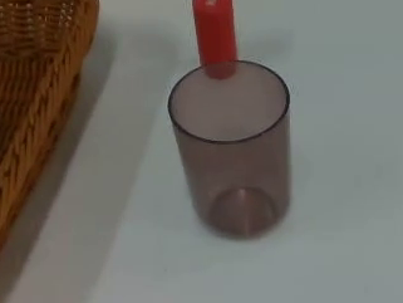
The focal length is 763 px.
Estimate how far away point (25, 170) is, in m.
0.457
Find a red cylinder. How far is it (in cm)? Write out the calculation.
Pixel: (214, 28)
Endpoints: (196, 32), (233, 28)
Apparent size = sqrt((233 - 196)^2 + (32 - 28)^2) = 37 px
True size ≈ 2.7 cm
Distance from the camera = focal length * true size / apparent size = 763 * 2.7 / 37 = 55.7 cm
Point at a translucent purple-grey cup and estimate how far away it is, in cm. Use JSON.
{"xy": [231, 150], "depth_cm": 41.9}
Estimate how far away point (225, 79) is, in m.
0.453
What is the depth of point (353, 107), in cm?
56.8
